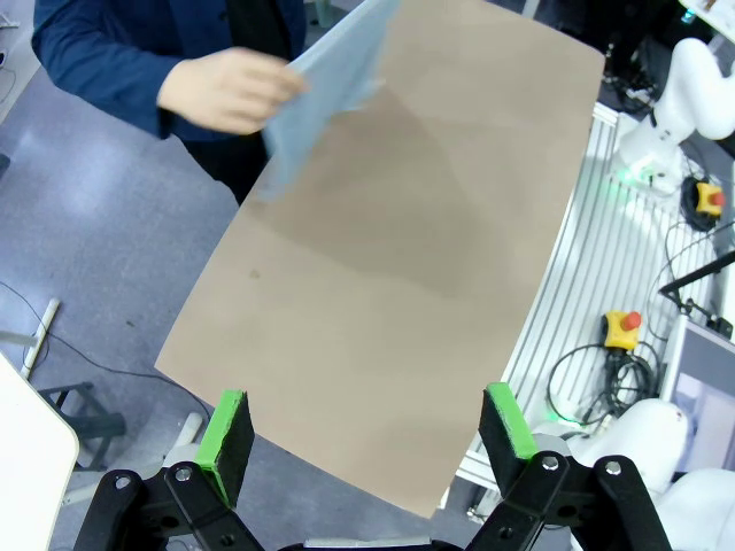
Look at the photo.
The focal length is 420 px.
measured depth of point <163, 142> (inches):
74
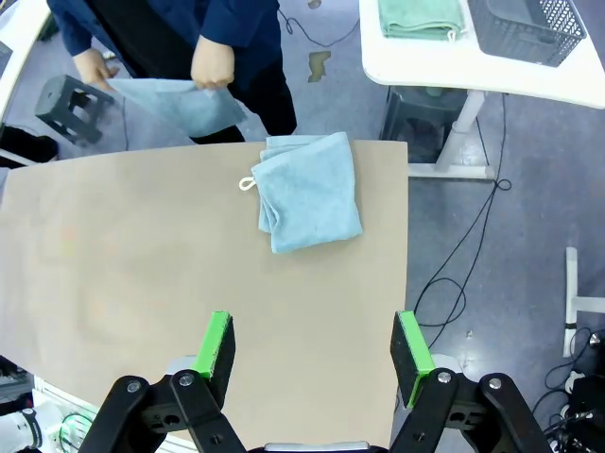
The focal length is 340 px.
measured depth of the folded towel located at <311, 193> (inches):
23
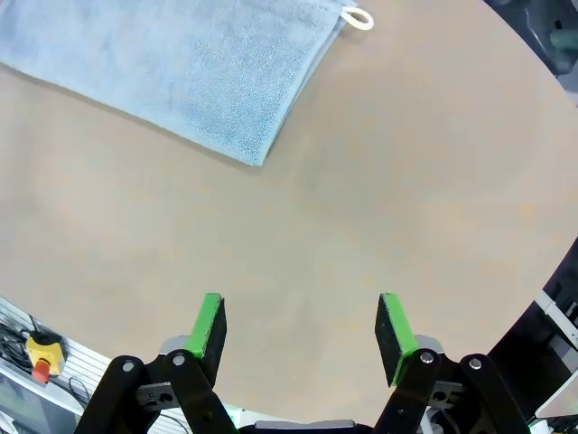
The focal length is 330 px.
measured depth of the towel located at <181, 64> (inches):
10
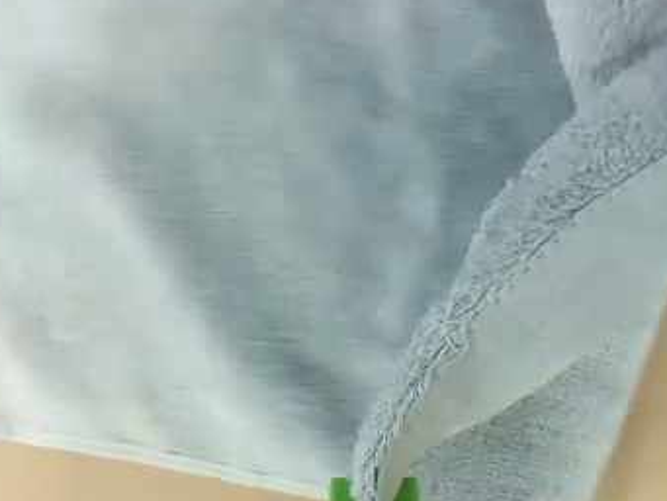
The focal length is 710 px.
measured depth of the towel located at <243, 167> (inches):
8
